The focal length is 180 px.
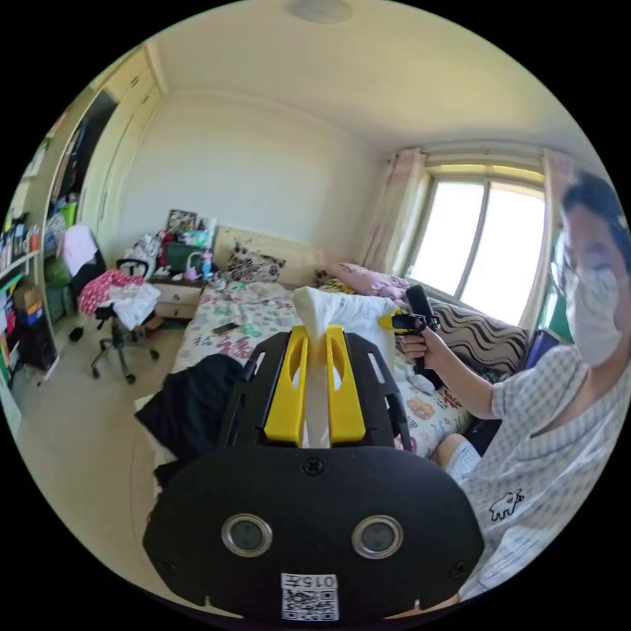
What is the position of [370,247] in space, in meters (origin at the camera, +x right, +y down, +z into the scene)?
(0.734, -1.046, 2.418)

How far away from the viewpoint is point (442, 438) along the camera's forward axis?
71.2cm

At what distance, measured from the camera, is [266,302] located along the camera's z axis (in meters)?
1.751

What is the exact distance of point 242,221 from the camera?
2.019 metres

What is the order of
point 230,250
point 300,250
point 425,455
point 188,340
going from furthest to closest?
point 300,250, point 230,250, point 188,340, point 425,455

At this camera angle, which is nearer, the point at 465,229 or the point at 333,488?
the point at 333,488

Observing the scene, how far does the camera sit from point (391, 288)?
1.771 metres

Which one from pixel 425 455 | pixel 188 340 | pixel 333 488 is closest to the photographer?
pixel 333 488

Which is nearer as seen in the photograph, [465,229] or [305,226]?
[465,229]

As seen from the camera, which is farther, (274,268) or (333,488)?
(274,268)

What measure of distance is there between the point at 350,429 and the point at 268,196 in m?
2.617

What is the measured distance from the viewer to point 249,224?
2.064m

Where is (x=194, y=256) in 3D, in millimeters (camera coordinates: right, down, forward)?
(-1288, -684, 1614)

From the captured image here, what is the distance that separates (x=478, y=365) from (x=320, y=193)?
2.669 meters

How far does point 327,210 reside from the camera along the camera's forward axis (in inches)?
92.11

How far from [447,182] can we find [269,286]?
2706 mm

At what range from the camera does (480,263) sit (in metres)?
1.429

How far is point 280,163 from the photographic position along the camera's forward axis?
6.081 ft

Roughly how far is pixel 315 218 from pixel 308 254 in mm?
521

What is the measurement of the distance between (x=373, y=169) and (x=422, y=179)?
2.771 ft

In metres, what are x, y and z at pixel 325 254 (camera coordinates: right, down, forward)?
(0.110, -0.965, 2.551)

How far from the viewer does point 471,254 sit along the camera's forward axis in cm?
149.8

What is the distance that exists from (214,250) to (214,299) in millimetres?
884
